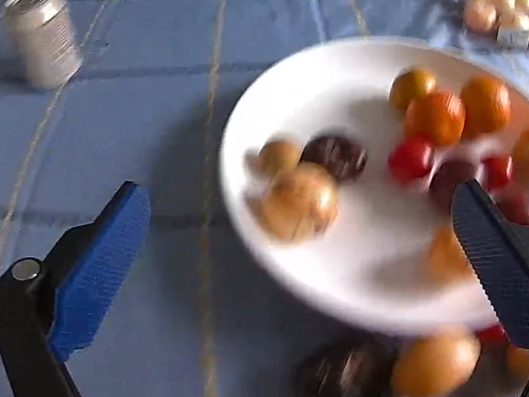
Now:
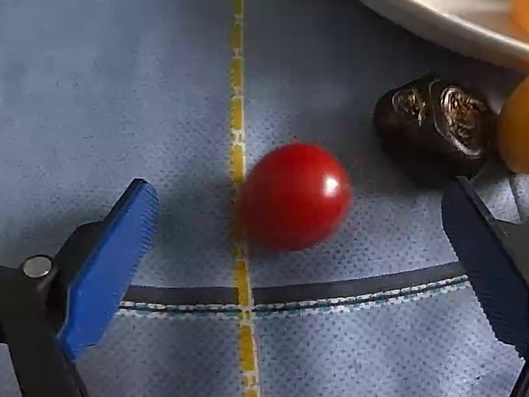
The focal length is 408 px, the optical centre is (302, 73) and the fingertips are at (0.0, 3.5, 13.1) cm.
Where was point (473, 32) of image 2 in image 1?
[373, 318]
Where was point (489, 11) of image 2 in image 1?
[413, 253]
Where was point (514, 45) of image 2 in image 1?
[406, 320]
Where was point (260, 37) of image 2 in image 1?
[222, 302]
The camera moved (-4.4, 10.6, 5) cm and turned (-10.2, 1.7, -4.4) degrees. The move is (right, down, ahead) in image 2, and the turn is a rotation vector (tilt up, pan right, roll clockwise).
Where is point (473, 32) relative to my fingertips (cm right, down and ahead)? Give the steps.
Same point in image 1: (373, 318)
Lens distortion: too large to triangulate
Estimated depth: about 14.1 cm
Right of the camera: about 6.3 cm
Down from the camera: about -1.5 cm
From the fingertips = (right, down, depth) - fingertips = (6.3, -1.5, 14.1) - (0.0, 3.5, 13.1) = (6.3, -5.0, 1.0) cm
Between the fingers? no
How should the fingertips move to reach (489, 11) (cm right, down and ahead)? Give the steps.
Same point in image 1: (413, 253)
Lens distortion: too large to triangulate
Estimated depth: about 20.0 cm
Right of the camera: about 10.0 cm
Down from the camera: about -3.3 cm
From the fingertips = (right, down, depth) - fingertips = (10.0, -3.3, 20.0) - (0.0, 3.5, 13.1) = (10.0, -6.8, 6.9) cm
Between the fingers? no
